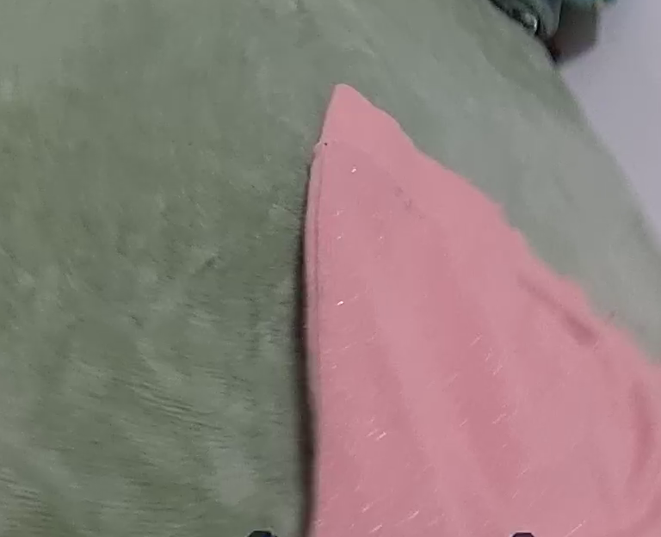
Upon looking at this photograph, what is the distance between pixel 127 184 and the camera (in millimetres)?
221

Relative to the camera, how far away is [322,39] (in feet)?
1.452

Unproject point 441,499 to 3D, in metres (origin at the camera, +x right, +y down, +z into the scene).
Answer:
(0.036, 0.074, 0.196)

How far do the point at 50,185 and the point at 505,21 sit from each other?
1.205 meters

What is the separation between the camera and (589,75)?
1.355m

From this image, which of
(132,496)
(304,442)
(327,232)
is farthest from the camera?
(327,232)

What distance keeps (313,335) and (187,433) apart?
68 mm

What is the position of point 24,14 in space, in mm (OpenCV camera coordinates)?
(-132, -115, 240)

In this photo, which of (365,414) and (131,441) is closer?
(131,441)

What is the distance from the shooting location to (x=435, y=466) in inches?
8.18

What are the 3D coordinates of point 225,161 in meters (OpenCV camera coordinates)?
(-0.045, -0.046, 0.269)

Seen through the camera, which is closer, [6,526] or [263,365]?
[6,526]

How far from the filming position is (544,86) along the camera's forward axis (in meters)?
1.033

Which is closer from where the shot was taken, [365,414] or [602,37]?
[365,414]

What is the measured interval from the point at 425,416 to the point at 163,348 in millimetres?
97

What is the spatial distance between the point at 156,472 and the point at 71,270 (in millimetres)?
66

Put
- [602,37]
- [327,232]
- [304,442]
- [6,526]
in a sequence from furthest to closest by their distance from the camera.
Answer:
1. [602,37]
2. [327,232]
3. [304,442]
4. [6,526]

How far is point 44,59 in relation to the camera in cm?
23.2

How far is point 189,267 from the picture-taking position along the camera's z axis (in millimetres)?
217

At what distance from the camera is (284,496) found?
18.2cm

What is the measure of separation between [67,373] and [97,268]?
40 mm

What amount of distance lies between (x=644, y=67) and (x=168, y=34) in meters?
1.233

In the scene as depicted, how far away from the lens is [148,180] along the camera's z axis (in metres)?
0.230
